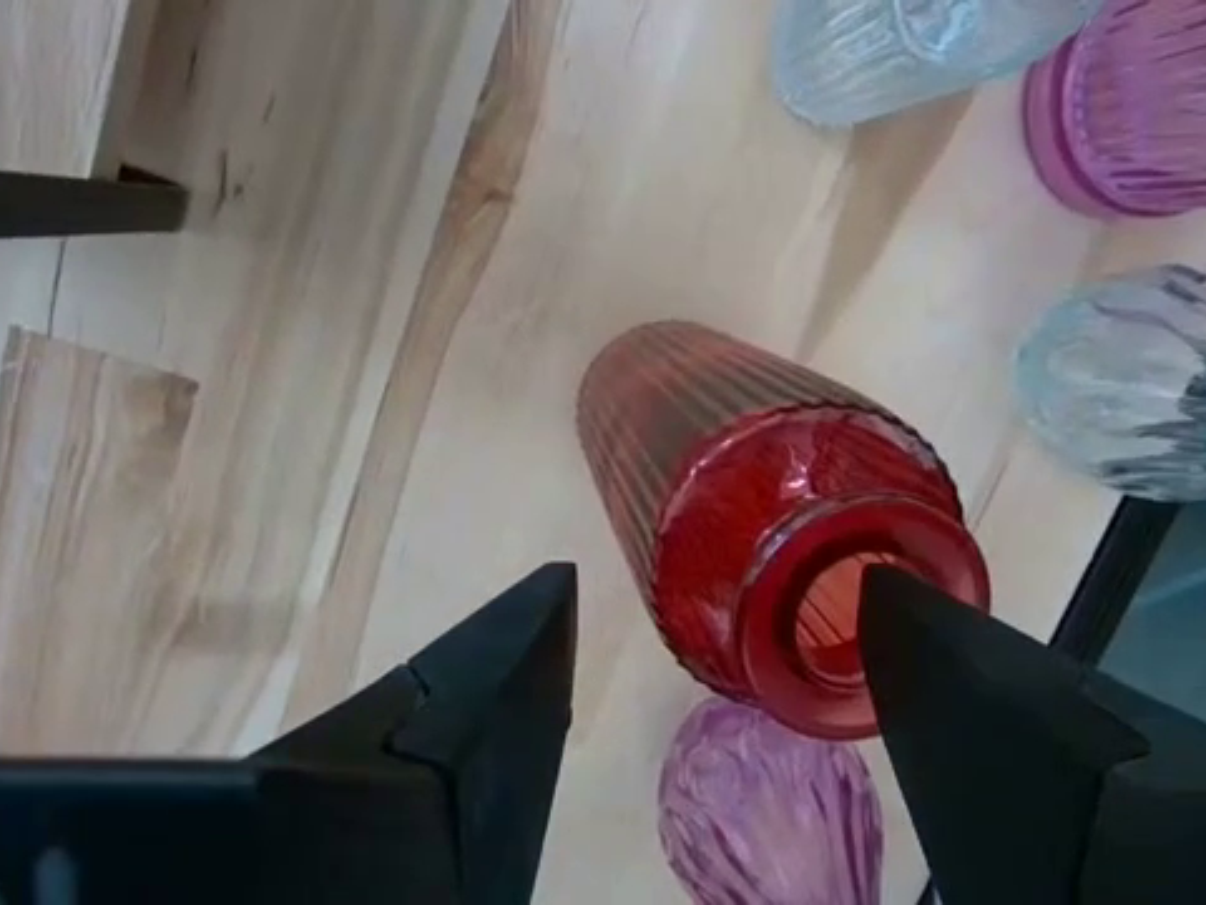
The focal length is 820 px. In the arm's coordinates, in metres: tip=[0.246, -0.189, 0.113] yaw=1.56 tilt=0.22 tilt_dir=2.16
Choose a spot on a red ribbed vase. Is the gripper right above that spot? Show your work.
Red ribbed vase: at (777, 514)
Spot straight below the gripper: (727, 595)
Gap right in the picture ≈ 0.008 m
Gap up in the picture ≈ 0.010 m
Picture right, in the arm's axes = (cos(yaw), sin(yaw)) = (cos(1.56), sin(1.56)) = (0.011, 1.000)
Picture up, in the arm's axes = (-sin(yaw), cos(yaw)) = (-1.000, 0.011)
Move = gap right × picture right + gap up × picture up = 0.008 × (0.011, 1.000) + 0.010 × (-1.000, 0.011) = (-0.010, 0.008) m
Target = tip + move = (0.246, -0.189) + (-0.010, 0.008) = (0.236, -0.181) m
Distance to move = √((-0.010)² + 0.008²) = 0.013 m
Lined up (within 0.02 m)? 0.013 < 0.02, so yes
